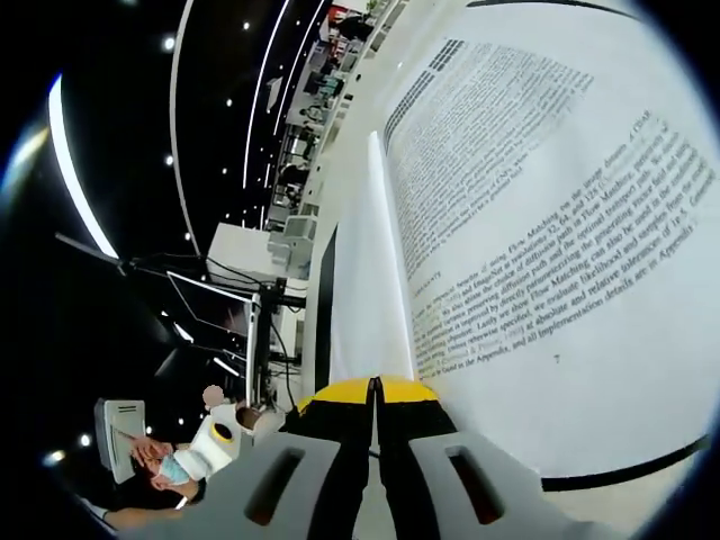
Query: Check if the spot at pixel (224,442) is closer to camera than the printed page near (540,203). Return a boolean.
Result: False
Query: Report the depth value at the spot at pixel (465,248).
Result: Approx. 3 in.
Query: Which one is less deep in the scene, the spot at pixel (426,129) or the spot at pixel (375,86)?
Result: The spot at pixel (426,129).
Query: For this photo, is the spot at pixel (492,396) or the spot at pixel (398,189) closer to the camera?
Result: The spot at pixel (492,396).
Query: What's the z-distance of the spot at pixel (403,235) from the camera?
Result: Approx. 5 in.
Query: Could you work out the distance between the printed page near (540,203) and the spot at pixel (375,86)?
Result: Approx. 21 in.
